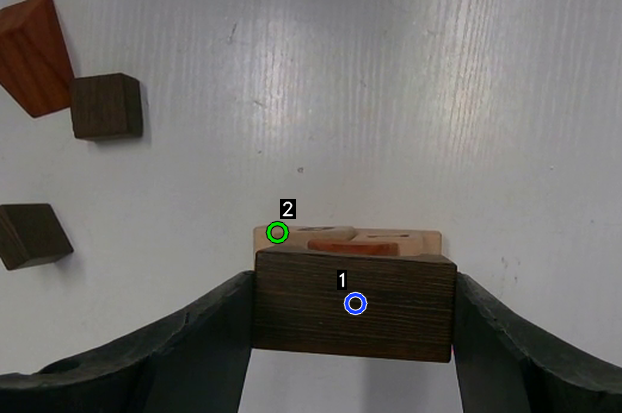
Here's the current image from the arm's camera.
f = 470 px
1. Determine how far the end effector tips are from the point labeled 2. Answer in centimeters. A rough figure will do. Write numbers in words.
Eight centimetres
